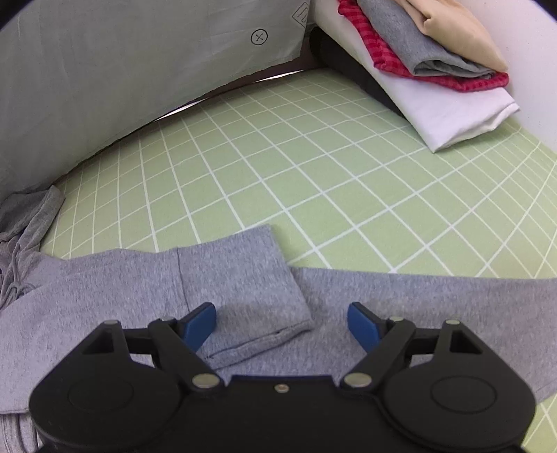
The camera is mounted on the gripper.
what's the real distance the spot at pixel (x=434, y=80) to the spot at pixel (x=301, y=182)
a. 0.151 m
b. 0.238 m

b.

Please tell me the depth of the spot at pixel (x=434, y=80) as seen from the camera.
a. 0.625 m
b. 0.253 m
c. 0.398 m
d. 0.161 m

b.

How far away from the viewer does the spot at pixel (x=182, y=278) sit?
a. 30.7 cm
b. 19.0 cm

b.

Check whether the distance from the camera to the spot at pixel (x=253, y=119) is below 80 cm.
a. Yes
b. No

a.

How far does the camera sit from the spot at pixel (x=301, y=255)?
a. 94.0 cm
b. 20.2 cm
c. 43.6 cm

b.

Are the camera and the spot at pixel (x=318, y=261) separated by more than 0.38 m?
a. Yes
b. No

b.

